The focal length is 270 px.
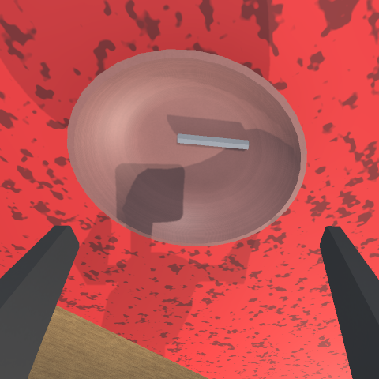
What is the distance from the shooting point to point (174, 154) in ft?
0.535

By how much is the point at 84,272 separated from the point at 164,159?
0.497ft

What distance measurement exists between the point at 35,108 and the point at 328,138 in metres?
0.161

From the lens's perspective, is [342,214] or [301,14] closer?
[301,14]

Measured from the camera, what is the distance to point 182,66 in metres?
0.118

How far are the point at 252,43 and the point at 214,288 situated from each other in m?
0.215

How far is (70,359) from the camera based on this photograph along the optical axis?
2208mm

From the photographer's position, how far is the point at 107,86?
0.123 m

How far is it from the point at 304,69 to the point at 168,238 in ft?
0.412

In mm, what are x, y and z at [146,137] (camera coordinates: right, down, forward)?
(-23, -29, 158)

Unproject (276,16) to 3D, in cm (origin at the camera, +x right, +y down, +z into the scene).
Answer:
(3.8, -7.5, 11.5)

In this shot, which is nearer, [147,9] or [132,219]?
[147,9]

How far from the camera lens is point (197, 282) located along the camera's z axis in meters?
0.258

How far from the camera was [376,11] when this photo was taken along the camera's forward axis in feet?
0.353

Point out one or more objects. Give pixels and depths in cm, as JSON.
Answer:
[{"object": "bowl", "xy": [180, 176], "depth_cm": 17.3}]

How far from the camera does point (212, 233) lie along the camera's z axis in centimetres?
18.0

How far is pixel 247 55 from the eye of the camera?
0.127 m
